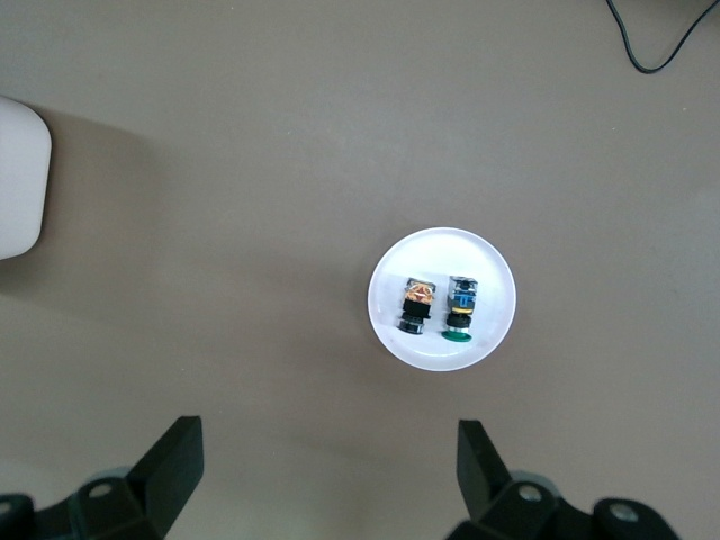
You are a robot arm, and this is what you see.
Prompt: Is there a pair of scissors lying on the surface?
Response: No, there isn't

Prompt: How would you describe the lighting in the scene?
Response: The lighting is soft and fairly even, with faint, diffuse shadows.

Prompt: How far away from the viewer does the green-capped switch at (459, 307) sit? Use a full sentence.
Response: From the viewpoint of this photo, the green-capped switch at (459, 307) is 53.3cm away.

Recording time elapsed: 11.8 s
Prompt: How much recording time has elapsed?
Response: 11.8 s

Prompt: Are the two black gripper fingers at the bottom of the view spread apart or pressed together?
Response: Spread apart

